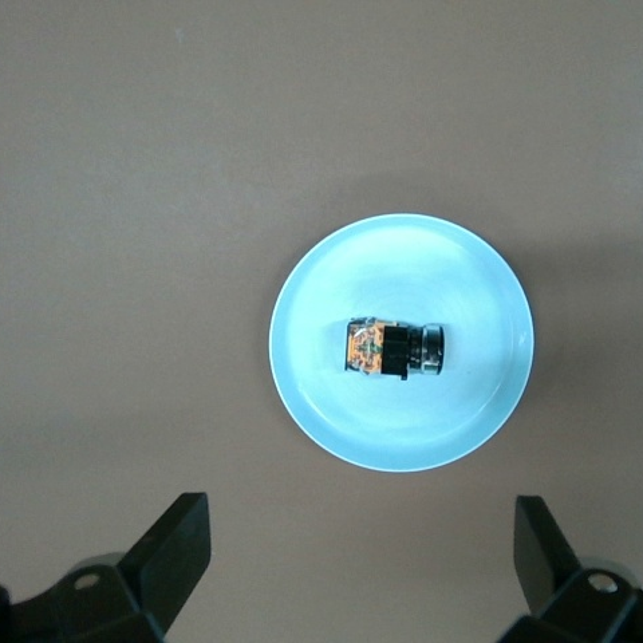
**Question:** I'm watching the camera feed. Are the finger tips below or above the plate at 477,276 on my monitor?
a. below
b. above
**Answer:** a

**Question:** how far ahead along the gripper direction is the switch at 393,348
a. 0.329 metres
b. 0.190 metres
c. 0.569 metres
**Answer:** b

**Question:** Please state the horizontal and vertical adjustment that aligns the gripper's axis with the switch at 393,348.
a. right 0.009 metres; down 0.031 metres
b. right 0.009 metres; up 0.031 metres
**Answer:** b

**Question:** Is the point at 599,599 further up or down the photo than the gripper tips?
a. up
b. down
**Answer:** b

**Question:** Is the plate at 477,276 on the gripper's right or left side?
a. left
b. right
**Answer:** b

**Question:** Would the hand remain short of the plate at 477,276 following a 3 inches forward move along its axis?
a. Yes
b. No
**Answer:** a

